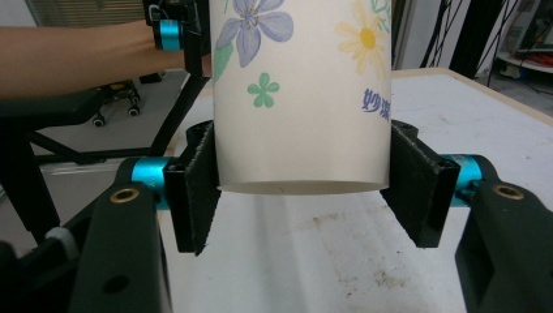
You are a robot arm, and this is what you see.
Which is farther away in this picture, the spot at pixel (x=230, y=273) or the spot at pixel (x=304, y=141)?

The spot at pixel (x=230, y=273).

What distance separates the spot at pixel (x=444, y=244) from the camera in cm?

About 23.4cm.

Report the depth difference of the spot at pixel (x=481, y=80) with respect to the spot at pixel (x=433, y=47). (Unit: cm)

105.7cm more distance.

How far off is the spot at pixel (x=444, y=244) from the spot at pixel (x=230, y=273) in cm?

17.6cm or so.

What's the distance from my viewpoint to the spot at pixel (x=308, y=205) in cm?

About 27.5cm from the camera.

In this picture, how far from the camera is the spot at pixel (x=181, y=232) in cm?

Roughly 7.6cm from the viewpoint.

How far off is the spot at pixel (x=481, y=80) from the spot at pixel (x=181, y=232) in cm?

My estimate is 276.3cm.

